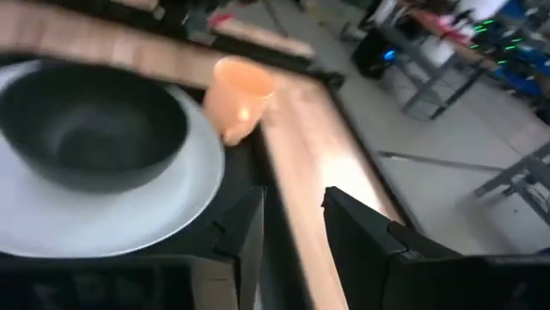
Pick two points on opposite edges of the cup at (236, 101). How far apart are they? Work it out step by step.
Physical size ≈ 8.0 cm
Endpoints: (209, 86), (261, 115)
Size in pixels = √((261 - 209)² + (115 - 86)²) = 60 px
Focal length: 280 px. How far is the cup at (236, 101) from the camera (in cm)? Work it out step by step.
Depth = focal length · physical size / size in pixels = 280 · 8.0 / 60 = 37.3 cm
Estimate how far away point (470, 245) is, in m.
1.938
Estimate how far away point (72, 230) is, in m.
0.240
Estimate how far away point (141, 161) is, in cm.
32.2
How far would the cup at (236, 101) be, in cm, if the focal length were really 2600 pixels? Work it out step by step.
Depth = focal length · physical size / size in pixels = 2600 · 8.0 / 60 = 346.7 cm
